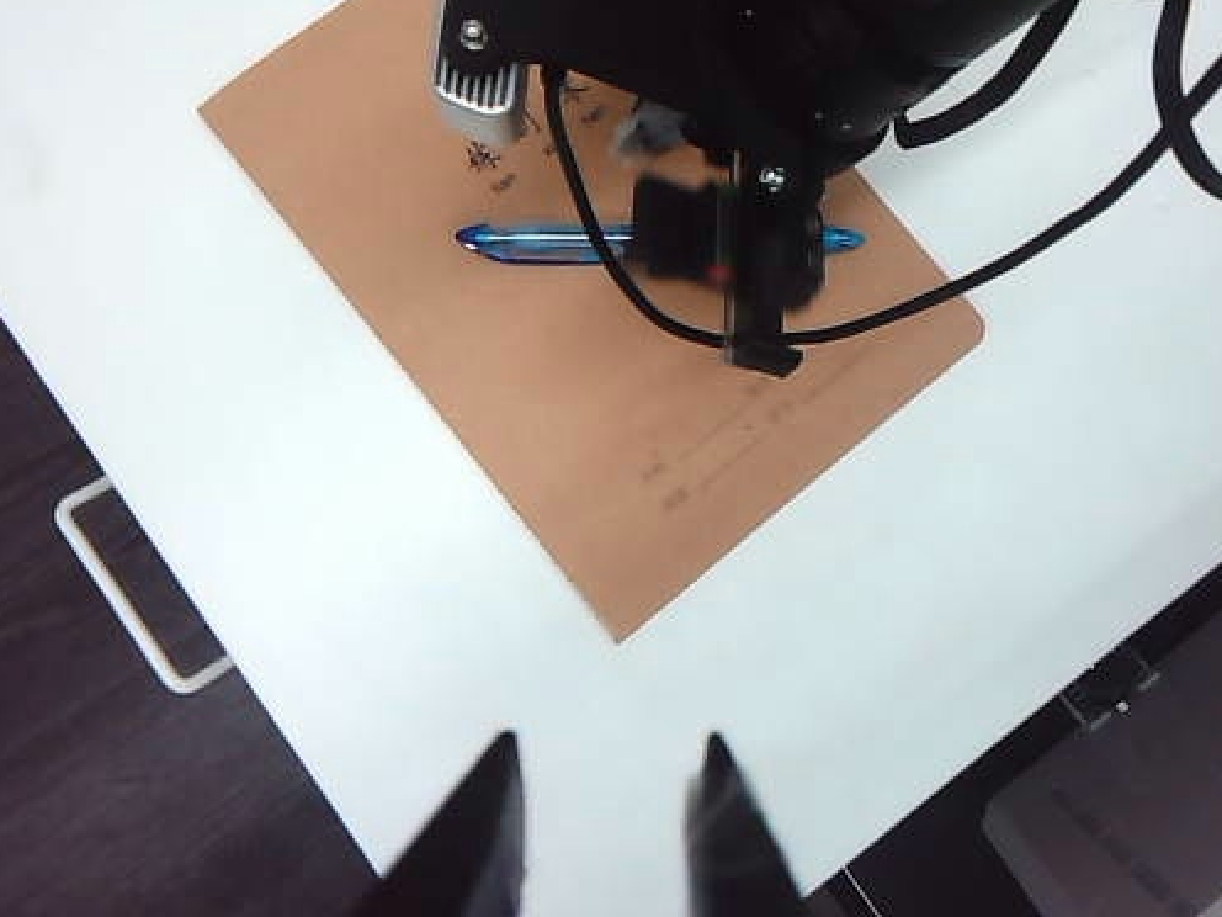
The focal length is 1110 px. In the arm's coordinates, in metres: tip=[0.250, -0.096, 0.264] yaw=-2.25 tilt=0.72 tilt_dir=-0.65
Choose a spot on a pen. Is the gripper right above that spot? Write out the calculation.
Pen: pixel (526, 240)
Spot straight below the gripper: (705, 616)
Offset right in the picture ≈ -0.069 m
Offset up in the picture ≈ 0.133 m
Picture right, in the arm's axes = (cos(yaw), sin(yaw)) = (cos(-2.25), sin(-2.25)) = (-0.628, -0.778)
Picture up, in the arm's axes = (-sin(yaw), cos(yaw)) = (0.778, -0.628)
Move = offset right · picture right + offset up · picture up = -0.069 · (-0.628, -0.778) + 0.133 · (0.778, -0.628) = (0.147, -0.030) m
Goal = tip + move = (0.250, -0.096) + (0.147, -0.030) = (0.397, -0.126) m
Distance to move = √(0.147² + (-0.030)²) = 0.150 m
Lined up (within 0.02 m)? 0.150 ≥ 0.02, so no
